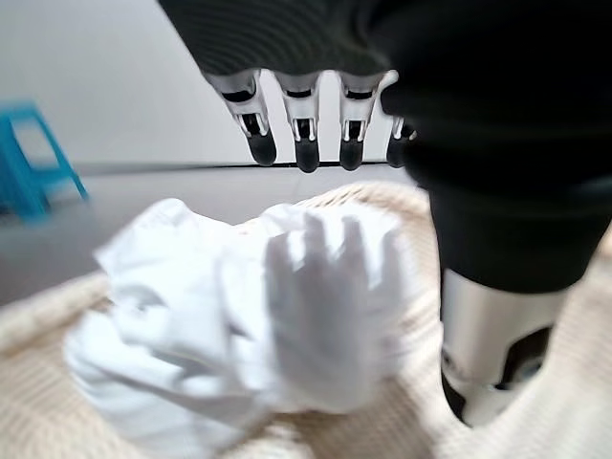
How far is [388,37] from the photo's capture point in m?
0.050

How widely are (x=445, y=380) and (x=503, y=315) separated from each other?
0.033m

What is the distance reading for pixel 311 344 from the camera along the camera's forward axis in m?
0.164

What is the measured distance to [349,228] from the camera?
195 millimetres

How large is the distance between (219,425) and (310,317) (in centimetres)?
9.0

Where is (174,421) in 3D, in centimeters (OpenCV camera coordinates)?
(-8.1, 10.2, 17.6)

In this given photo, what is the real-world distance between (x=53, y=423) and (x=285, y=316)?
180 millimetres

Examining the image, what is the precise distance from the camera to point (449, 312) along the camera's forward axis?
0.241ft

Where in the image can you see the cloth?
(240,326)

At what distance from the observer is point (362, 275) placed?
17.7 cm

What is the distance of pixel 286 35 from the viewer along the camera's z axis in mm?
67

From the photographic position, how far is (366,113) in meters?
0.153

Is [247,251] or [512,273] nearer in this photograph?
[512,273]

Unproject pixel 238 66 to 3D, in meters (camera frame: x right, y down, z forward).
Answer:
(-0.020, -0.049, 0.081)

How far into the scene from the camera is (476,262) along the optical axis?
6.1cm

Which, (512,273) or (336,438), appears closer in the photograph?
(512,273)

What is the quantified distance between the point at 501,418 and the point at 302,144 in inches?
8.90

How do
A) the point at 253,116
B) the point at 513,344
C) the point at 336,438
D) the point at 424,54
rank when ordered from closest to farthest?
the point at 424,54 < the point at 513,344 < the point at 253,116 < the point at 336,438
